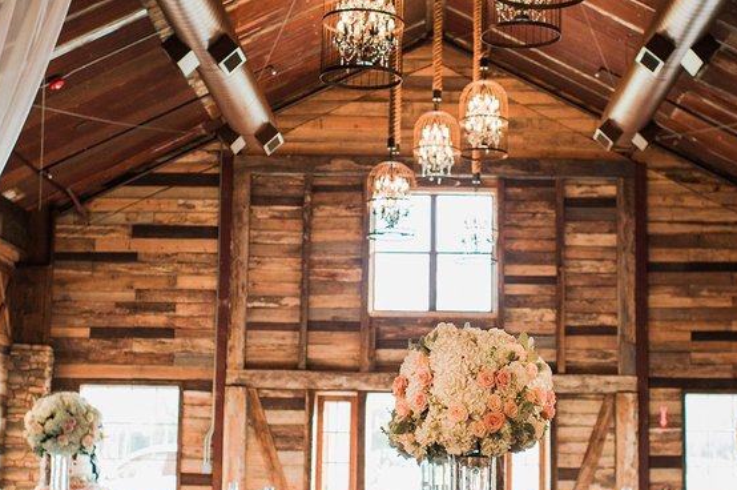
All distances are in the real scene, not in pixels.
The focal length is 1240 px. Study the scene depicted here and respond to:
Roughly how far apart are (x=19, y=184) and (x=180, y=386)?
131 inches

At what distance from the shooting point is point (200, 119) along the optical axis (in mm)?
16115

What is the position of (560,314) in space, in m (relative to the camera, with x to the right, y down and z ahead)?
(2.53, 0.92, 16.19)

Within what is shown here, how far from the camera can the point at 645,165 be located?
16.5 metres

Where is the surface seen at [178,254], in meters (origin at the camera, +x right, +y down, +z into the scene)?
(-2.53, 0.14, 16.65)

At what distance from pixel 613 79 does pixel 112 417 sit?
7.83 metres

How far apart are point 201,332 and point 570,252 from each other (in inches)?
197

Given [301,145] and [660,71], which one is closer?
[660,71]

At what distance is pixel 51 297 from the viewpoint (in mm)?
16536

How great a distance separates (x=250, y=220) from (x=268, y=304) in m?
1.15

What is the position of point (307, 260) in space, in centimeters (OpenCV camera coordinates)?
(-80, 21, 1647)

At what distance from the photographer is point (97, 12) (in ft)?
39.1

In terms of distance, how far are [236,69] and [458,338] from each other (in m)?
7.57

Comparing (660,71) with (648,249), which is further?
(648,249)

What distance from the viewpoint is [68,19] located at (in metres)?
11.6

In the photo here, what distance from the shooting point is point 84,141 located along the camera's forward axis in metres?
15.1

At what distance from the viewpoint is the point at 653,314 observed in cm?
1623

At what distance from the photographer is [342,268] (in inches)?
648

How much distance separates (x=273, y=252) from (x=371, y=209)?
548 centimetres

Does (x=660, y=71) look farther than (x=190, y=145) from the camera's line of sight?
No

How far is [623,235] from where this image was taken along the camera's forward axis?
16320 mm
